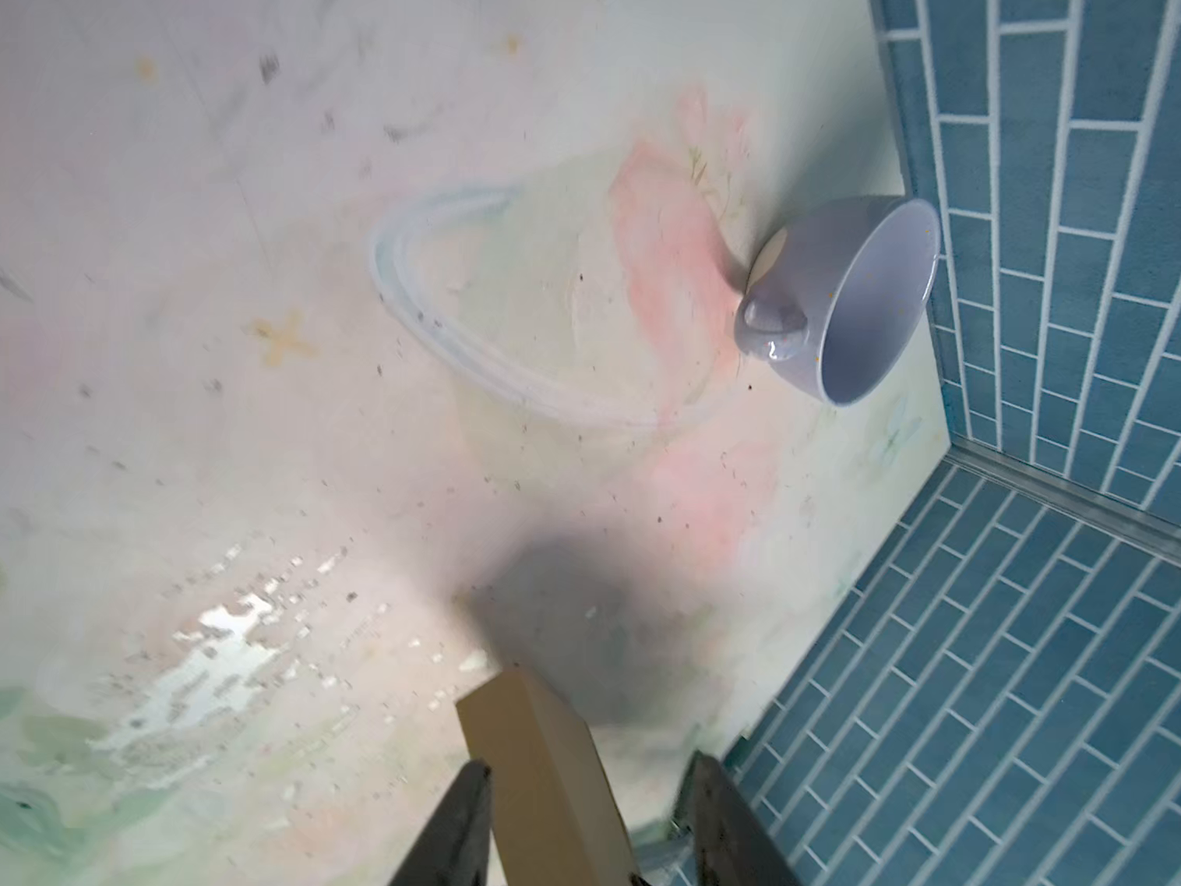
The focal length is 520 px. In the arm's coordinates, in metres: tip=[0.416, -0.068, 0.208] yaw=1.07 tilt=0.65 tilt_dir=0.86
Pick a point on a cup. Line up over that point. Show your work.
Cup: at (844, 270)
Going straight down, the gripper lands at: (304, 384)
Offset right in the image ~ 0.260 m
Offset up in the image ~ 0.024 m
Image right, in the arm's axes = (cos(yaw), sin(yaw)) = (cos(1.07), sin(1.07)) = (0.480, 0.877)
Image up, in the arm's axes = (-sin(yaw), cos(yaw)) = (-0.877, 0.480)
Move = offset right * image right + offset up * image up = 0.260 * (0.480, 0.877) + 0.024 * (-0.877, 0.480) = (0.104, 0.240) m
Goal = tip + move = (0.416, -0.068) + (0.104, 0.240) = (0.520, 0.172) m
Length of the move = sqrt(0.104**2 + 0.240**2) = 0.262 m
Lined up already (within 0.02 m)? 0.262 >= 0.02, so no
